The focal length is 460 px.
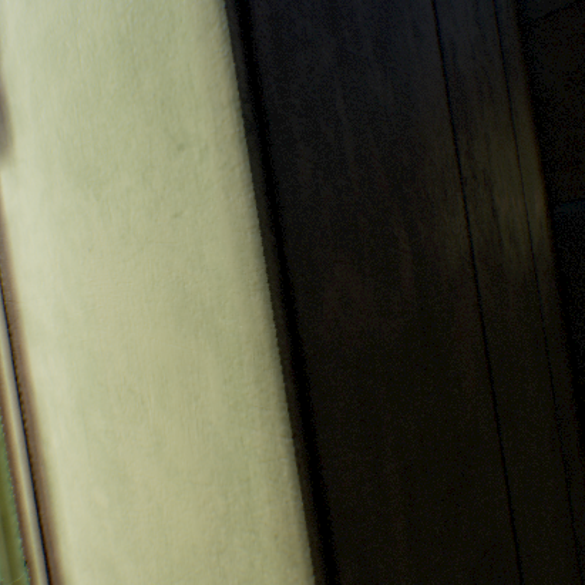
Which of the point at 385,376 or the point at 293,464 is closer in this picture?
the point at 293,464

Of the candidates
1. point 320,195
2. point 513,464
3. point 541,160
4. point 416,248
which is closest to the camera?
point 320,195

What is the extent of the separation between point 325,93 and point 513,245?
1347 millimetres

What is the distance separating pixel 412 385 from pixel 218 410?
439 mm

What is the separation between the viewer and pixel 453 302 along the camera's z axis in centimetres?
122

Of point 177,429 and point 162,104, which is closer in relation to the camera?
point 162,104

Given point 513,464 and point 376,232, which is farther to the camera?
point 513,464

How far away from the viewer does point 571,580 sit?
6.70 feet

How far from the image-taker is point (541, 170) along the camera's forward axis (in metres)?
2.66

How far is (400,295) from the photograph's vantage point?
962mm

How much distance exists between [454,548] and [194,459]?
26.1 inches

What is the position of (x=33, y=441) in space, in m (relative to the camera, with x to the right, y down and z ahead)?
(-0.67, 0.39, 1.13)

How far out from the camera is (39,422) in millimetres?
1100

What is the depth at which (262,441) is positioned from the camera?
661mm

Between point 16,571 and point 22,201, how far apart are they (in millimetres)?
918

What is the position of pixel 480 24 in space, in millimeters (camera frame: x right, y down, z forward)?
(732, -1054, 1839)

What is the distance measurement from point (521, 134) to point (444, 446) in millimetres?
1824

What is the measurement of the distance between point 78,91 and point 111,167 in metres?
0.18

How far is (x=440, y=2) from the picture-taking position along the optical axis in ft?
4.70

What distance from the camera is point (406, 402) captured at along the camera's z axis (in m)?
0.93

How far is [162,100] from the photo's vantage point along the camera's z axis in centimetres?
70

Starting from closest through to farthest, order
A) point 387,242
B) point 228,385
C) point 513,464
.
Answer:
1. point 228,385
2. point 387,242
3. point 513,464

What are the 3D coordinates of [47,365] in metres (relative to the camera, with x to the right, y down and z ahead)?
(-0.58, 0.17, 1.04)
